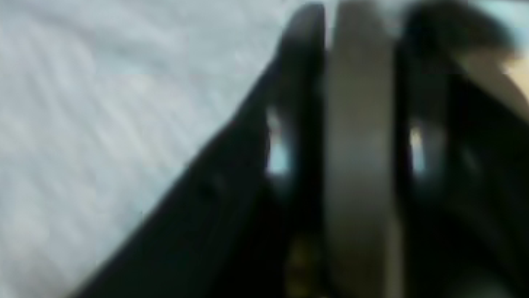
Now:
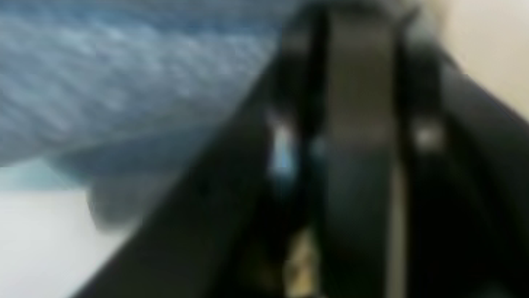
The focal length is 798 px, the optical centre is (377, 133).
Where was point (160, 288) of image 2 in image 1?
on the gripper
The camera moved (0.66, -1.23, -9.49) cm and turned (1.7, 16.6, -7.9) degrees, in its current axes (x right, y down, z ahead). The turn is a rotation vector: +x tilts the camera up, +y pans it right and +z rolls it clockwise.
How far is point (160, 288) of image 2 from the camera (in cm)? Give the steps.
Same point in image 1: it moves with the camera, so can't triangulate
Depth by eye ~ 7.2 cm
